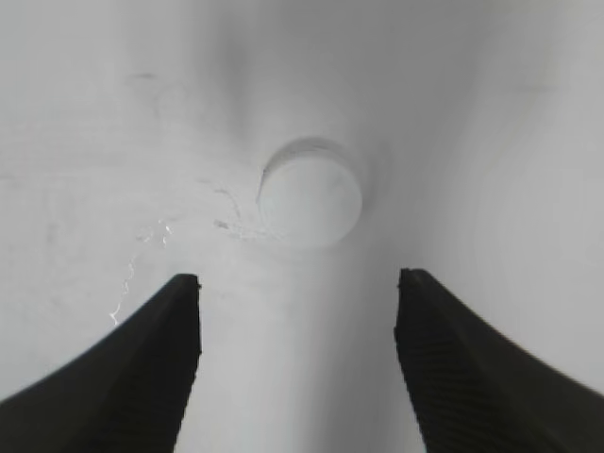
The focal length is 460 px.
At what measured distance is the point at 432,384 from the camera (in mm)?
96

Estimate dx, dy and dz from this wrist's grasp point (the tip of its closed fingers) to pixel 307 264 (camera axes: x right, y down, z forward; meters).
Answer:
(0.002, -0.004, 0.059)

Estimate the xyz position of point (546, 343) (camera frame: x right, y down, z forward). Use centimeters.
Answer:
(10.1, 5.6, 19.4)

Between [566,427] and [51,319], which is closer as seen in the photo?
[566,427]

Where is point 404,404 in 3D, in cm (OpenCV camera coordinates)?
(4.5, 8.8, 21.0)

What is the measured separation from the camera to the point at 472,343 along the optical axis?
0.085 meters

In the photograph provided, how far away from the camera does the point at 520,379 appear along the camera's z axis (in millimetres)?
73

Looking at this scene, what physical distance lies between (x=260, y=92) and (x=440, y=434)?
0.110 metres

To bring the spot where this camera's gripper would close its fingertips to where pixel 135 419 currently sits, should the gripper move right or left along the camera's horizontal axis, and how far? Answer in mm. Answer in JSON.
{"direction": "left", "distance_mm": 27}

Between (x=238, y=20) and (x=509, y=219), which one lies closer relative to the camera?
(x=238, y=20)

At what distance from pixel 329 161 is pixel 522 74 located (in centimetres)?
6.7

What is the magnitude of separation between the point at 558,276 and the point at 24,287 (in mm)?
210

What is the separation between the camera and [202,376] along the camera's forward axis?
0.673 ft

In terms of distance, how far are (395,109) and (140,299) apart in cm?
12.4

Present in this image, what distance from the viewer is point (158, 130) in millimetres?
158

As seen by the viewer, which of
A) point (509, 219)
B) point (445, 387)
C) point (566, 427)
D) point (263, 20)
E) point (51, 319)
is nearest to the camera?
point (566, 427)

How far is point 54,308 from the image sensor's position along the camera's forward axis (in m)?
0.191

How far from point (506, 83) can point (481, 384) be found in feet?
0.355

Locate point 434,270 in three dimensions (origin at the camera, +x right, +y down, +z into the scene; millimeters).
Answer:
(50, 24, 180)

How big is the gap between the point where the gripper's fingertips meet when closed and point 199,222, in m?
0.067

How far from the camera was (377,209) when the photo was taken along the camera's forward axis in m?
0.169

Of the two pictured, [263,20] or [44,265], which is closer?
[263,20]

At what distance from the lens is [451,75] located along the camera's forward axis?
148 millimetres

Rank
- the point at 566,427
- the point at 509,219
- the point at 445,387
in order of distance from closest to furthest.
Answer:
1. the point at 566,427
2. the point at 445,387
3. the point at 509,219

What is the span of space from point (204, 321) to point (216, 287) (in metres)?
0.018

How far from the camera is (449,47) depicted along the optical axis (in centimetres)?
14.5

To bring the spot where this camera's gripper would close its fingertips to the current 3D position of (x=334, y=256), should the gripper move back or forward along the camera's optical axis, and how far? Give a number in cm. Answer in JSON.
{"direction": "forward", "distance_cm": 5.7}
